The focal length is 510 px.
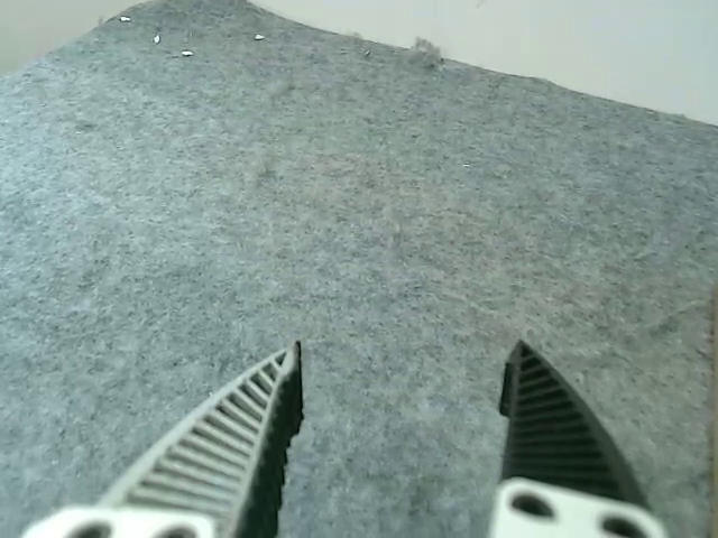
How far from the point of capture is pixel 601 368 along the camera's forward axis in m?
0.217

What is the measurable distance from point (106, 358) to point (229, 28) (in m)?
0.280

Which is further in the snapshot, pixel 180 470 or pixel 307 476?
pixel 307 476

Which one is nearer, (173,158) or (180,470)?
(180,470)

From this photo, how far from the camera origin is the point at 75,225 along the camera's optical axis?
0.260 m

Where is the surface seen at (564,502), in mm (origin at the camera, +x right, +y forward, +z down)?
(29, 72, 32)

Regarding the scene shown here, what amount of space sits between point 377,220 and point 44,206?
0.575ft

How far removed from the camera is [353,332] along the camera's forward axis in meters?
0.226

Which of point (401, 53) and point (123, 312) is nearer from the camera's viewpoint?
point (123, 312)

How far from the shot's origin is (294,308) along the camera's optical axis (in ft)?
0.763

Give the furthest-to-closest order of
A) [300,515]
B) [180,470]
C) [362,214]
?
[362,214] > [300,515] > [180,470]

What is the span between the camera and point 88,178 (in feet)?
0.923

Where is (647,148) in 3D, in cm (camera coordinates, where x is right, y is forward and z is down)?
(17.5, 30.5, -7.5)

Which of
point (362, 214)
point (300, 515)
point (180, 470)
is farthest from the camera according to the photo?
point (362, 214)

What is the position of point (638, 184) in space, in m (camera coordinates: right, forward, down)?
(0.159, 0.287, -0.050)

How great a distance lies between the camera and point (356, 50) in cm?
36.9

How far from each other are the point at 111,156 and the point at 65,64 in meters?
0.114

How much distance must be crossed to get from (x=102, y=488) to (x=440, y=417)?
128 millimetres

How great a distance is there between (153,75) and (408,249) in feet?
0.734

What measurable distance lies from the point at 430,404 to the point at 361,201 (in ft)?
0.396

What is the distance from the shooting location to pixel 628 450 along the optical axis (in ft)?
0.644

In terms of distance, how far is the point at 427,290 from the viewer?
0.240 m

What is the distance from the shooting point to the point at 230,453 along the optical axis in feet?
0.293
